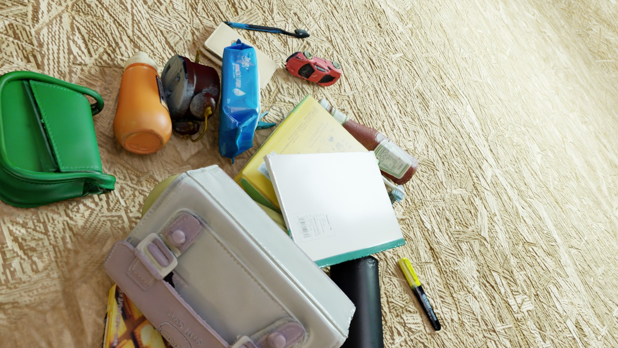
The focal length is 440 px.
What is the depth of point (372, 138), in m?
0.735
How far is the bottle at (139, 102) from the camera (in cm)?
55.6
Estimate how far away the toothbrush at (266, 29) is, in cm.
78.7
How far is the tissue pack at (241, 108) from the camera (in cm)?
61.2
